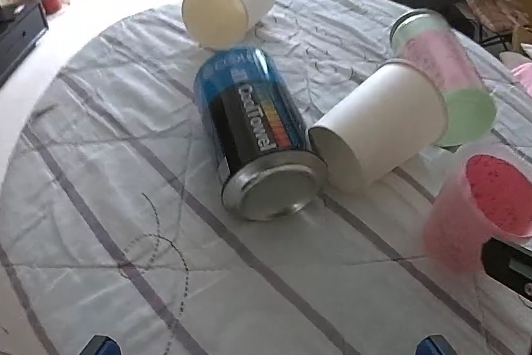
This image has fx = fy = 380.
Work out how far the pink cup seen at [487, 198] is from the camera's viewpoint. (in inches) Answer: 8.7 inches.
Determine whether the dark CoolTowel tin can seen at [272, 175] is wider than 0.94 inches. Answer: Yes.
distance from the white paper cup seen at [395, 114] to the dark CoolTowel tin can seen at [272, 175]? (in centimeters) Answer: 9.7 centimeters.
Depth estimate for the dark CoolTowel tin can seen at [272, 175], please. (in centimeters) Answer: 20.2 centimeters.
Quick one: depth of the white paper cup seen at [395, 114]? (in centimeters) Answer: 22.9 centimeters.
